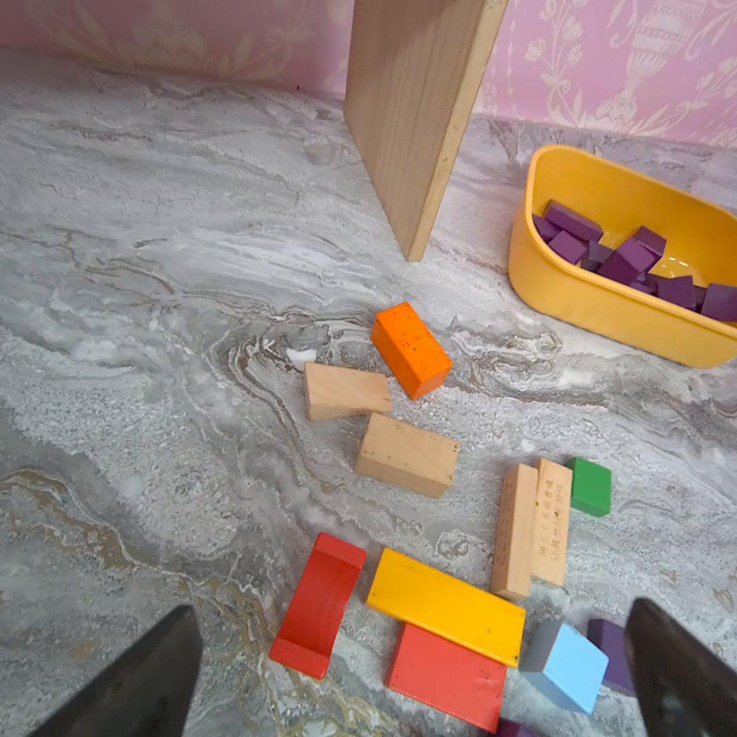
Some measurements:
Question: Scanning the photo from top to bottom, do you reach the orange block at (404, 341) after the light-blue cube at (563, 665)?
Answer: No.

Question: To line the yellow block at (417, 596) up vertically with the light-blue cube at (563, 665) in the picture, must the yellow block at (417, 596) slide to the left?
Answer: No.

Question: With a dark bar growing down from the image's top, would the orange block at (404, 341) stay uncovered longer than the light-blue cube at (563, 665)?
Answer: No.

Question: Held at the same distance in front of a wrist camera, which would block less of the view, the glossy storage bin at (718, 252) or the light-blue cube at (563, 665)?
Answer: The light-blue cube.

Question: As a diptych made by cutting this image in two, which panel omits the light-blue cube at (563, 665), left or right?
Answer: Left.

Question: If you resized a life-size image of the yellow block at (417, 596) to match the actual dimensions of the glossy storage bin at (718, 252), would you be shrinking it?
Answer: No.

